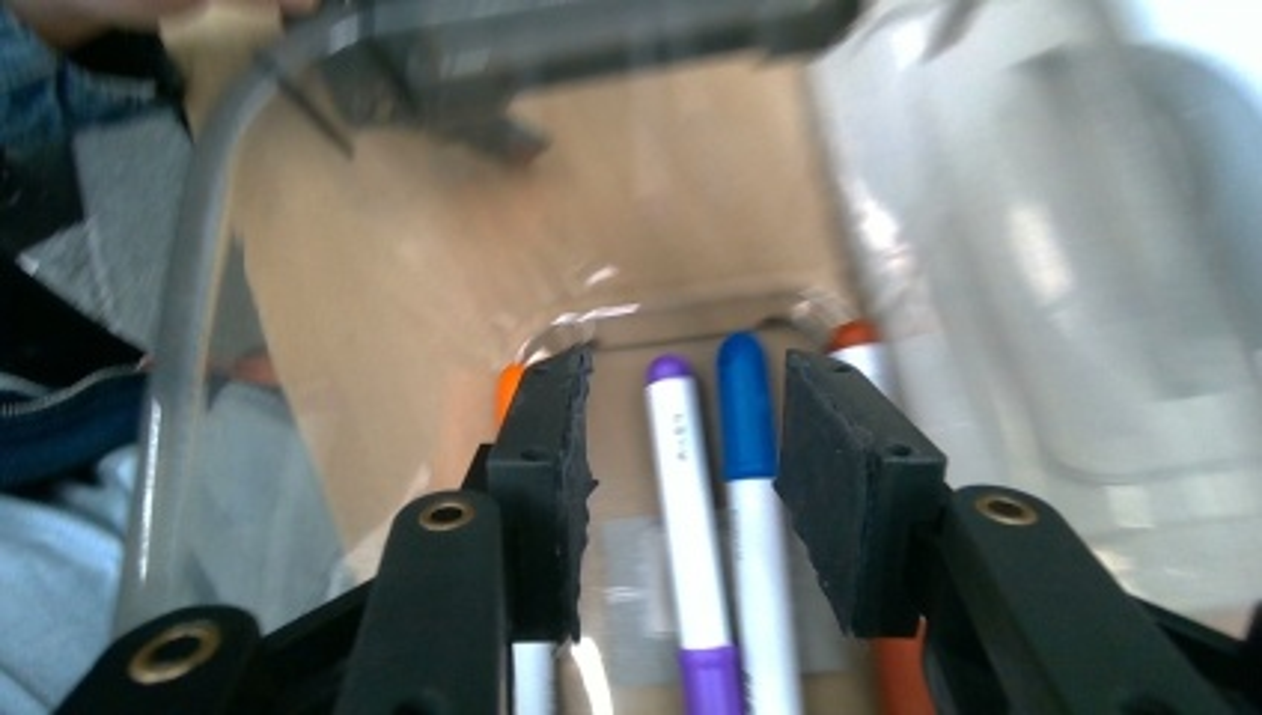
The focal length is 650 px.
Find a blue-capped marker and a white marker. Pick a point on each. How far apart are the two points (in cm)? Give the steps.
Blue-capped marker: pixel (763, 606), depth ≈ 18.2 cm
White marker: pixel (706, 650), depth ≈ 18.2 cm
Offset in the image plane ≈ 2.0 cm
Depth offset = 18.2 - 18.2 = 0.0 cm
Distance = sqrt(offset in the image plane^2 + depth offset^2) = sqrt(2.0^2 + 0.0^2) = 2.0 cm
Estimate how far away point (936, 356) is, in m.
0.20
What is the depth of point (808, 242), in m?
0.23
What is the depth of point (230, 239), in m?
0.12
